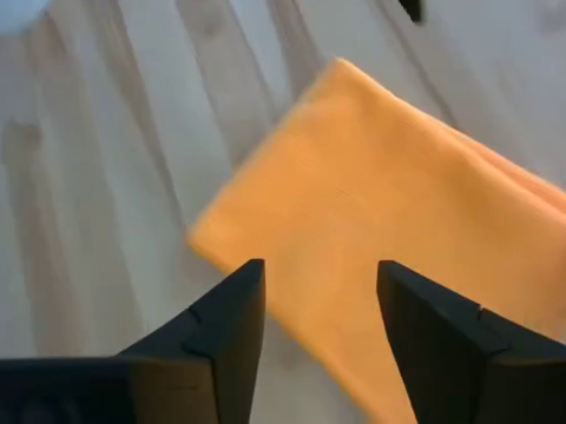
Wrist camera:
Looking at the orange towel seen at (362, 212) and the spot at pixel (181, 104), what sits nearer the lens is the orange towel seen at (362, 212).
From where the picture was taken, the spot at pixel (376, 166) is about 23.0 cm away.
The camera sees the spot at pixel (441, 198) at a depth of 21.8 cm.
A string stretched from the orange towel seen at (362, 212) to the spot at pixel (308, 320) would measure 7.1 cm.
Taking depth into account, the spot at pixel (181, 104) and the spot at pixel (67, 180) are 10.3 cm apart.
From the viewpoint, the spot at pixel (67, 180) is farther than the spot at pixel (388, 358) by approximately 8.0 cm.
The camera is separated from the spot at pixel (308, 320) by 22.2 cm.
